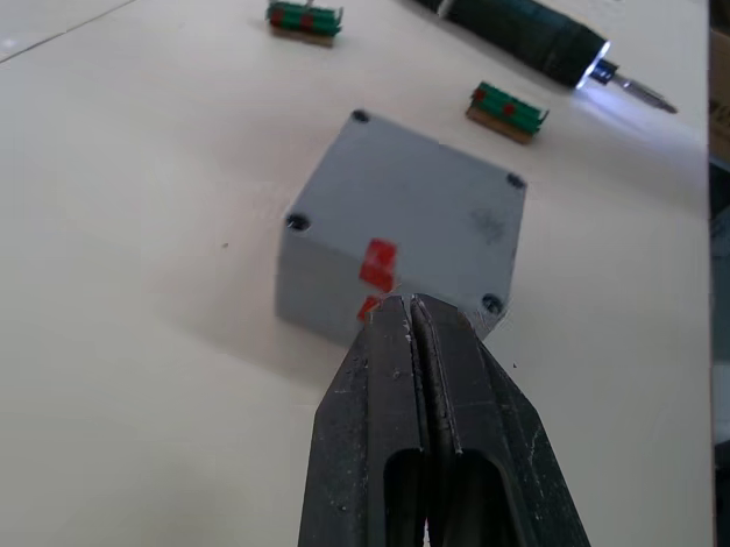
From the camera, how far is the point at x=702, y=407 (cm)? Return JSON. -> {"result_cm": 21.7}
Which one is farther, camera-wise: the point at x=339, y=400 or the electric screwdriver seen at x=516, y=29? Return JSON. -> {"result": "electric screwdriver seen at x=516, y=29"}
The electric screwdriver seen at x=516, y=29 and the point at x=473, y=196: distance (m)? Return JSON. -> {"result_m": 0.227}
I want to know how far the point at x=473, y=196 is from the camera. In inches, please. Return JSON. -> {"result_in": 6.9}
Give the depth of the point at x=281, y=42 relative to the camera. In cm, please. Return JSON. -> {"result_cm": 29.5}
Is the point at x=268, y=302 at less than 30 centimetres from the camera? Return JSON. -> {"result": true}
